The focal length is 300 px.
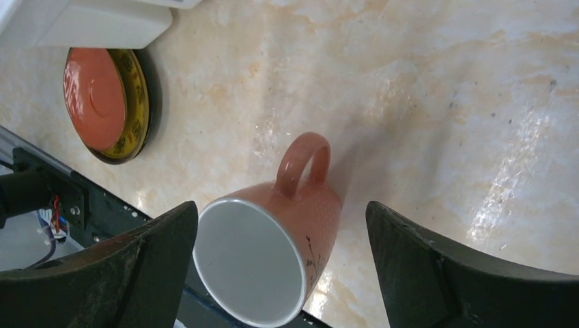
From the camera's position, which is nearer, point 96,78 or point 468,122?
point 468,122

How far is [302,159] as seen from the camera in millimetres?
166

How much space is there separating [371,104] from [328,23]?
69mm

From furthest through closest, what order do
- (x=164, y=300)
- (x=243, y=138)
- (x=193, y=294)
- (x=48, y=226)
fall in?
(x=48, y=226)
(x=193, y=294)
(x=243, y=138)
(x=164, y=300)

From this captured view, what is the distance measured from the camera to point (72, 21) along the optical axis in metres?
0.204

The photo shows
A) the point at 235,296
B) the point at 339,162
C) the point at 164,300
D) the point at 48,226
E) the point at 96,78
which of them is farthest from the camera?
the point at 48,226

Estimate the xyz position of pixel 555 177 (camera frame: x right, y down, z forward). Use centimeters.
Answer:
(16.2, 0.7, 17.8)

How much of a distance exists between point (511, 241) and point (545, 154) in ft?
0.201

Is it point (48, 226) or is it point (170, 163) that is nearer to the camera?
point (170, 163)

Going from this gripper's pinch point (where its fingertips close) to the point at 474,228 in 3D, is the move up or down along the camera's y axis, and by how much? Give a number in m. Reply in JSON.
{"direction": "down", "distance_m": 0.023}

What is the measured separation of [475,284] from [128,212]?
1.366ft

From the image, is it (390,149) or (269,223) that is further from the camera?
(390,149)

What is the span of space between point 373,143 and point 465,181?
6.8cm

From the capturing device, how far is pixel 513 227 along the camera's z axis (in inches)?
7.62

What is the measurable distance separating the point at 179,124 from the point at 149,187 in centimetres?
10.2

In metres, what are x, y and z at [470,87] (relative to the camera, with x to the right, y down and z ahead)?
(0.116, -0.050, 0.188)

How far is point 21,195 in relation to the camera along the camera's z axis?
41.7 cm

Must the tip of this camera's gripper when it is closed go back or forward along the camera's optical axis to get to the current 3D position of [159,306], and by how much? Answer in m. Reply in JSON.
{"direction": "back", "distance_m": 0.047}

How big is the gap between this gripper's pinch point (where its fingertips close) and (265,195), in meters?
0.024

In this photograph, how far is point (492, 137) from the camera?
0.617 feet

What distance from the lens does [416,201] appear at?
0.219 metres

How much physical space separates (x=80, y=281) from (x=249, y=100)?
221mm

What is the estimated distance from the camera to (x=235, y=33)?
258 mm

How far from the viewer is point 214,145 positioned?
0.977ft

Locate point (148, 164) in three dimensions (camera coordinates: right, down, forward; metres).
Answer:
(-0.169, -0.002, 0.352)

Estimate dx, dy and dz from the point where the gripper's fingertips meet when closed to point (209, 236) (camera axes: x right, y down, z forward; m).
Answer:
(-0.047, 0.024, 0.038)

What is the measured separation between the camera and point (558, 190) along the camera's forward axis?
7.02 inches
